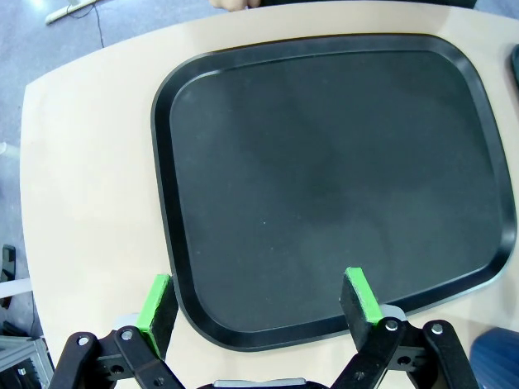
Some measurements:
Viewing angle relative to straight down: 7 deg
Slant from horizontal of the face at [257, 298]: 0 deg
